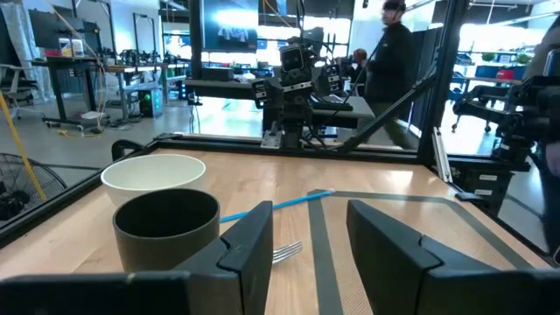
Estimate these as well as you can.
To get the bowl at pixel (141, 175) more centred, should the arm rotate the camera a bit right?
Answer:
no
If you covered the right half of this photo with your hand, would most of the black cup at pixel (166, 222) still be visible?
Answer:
yes
